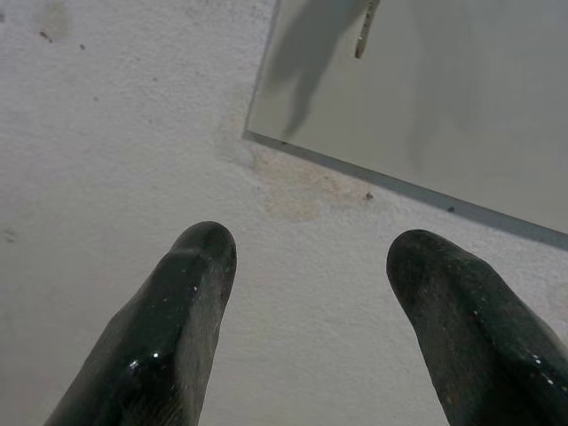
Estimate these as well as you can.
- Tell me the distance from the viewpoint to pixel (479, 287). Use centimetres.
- 6.9 cm.
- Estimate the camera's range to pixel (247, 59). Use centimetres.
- 21.6 cm.
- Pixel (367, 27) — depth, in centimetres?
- 19.4 cm.
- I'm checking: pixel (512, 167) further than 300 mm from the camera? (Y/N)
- N.
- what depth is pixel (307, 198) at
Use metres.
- 0.248 m.
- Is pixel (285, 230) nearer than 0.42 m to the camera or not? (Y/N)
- Y.
